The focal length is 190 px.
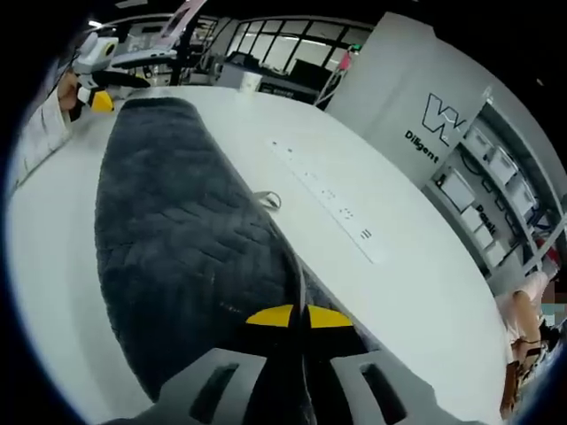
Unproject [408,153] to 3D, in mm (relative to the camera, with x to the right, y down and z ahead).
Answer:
(1460, -854, 1977)

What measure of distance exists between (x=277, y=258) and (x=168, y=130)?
25.9cm

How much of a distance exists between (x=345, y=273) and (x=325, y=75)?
3.539 meters

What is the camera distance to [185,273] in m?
0.120

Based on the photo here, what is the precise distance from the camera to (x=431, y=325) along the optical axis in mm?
189

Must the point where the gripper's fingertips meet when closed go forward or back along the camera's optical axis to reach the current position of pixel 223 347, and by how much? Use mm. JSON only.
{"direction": "back", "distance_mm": 68}

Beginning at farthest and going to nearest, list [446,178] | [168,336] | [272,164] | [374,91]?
1. [374,91]
2. [446,178]
3. [272,164]
4. [168,336]

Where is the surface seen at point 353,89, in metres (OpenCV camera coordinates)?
(0.832, -1.836, 2.082)

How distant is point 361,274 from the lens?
0.202m

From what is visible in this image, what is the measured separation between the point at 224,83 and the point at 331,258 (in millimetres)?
2992

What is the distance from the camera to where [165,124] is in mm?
229

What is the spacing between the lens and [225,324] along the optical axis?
103 mm

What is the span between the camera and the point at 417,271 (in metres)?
0.259

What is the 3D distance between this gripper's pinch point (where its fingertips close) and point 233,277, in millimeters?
60

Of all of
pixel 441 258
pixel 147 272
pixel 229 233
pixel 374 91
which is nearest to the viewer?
pixel 147 272

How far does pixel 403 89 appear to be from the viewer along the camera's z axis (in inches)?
66.08

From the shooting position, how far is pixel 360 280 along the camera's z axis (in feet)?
0.642

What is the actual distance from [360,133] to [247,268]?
2678 millimetres

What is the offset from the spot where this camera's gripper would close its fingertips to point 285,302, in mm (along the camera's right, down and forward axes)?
(-18, 6, 3)

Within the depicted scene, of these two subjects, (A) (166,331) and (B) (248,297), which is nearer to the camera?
(A) (166,331)

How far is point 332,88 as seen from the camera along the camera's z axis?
6.864 ft

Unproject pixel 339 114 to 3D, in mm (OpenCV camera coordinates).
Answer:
(657, -1543, 2379)

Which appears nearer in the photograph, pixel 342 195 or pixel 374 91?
pixel 342 195

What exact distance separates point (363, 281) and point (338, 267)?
36 mm

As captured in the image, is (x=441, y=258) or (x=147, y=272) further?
(x=441, y=258)

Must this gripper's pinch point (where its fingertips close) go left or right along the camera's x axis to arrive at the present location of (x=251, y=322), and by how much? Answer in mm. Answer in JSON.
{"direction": "left", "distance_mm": 33}

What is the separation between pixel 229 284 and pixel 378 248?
20.9 centimetres
